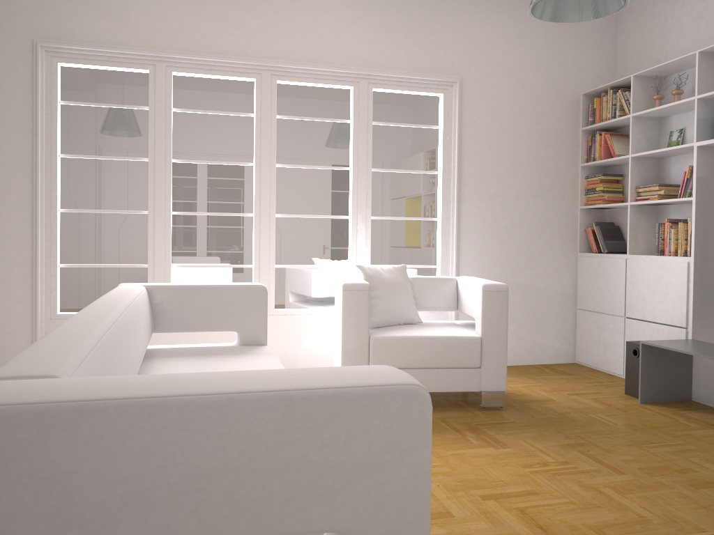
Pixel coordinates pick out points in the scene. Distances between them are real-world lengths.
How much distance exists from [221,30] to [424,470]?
4.42 m

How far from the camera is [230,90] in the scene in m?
4.88

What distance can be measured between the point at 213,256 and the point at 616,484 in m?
3.26

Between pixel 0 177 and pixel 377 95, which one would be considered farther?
pixel 377 95

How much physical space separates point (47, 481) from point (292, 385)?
1.32 ft

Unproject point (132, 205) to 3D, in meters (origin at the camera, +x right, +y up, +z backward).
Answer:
(-1.71, 0.37, -4.71)

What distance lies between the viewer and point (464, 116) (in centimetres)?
536

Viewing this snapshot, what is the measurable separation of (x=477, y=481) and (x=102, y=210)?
3353mm

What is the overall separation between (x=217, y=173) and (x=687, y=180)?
354 centimetres

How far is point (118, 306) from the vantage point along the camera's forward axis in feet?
7.31

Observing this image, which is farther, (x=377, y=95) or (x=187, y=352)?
(x=377, y=95)

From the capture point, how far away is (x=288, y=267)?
5038 millimetres

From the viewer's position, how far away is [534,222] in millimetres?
5565

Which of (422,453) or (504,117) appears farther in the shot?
(504,117)

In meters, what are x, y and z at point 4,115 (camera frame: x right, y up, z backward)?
(-2.52, 0.99, -4.42)

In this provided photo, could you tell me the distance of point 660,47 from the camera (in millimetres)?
5216

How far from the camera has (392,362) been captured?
3953 millimetres

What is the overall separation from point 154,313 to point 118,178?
1.79 m

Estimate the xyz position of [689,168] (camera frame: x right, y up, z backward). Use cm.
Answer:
(242, 62, -450)

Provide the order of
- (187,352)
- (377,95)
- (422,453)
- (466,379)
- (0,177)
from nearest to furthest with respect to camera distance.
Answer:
(422,453) < (187,352) < (466,379) < (0,177) < (377,95)

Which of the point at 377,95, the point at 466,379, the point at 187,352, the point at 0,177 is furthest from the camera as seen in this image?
the point at 377,95

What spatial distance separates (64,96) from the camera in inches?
180

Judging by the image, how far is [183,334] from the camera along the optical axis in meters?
4.79
